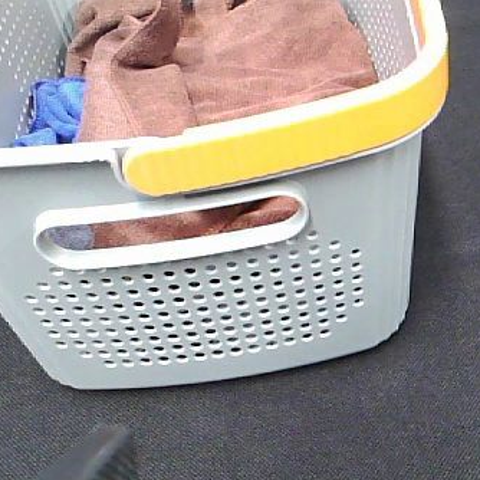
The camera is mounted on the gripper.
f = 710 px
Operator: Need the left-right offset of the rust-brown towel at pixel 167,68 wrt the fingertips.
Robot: 9.5 centimeters left.
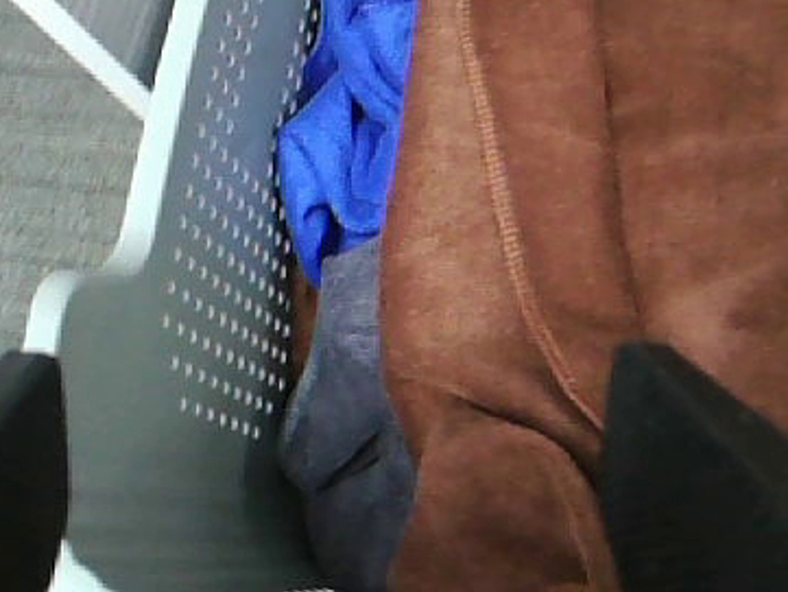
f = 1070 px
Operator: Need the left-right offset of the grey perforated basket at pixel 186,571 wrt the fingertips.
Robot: 3.7 centimeters left.
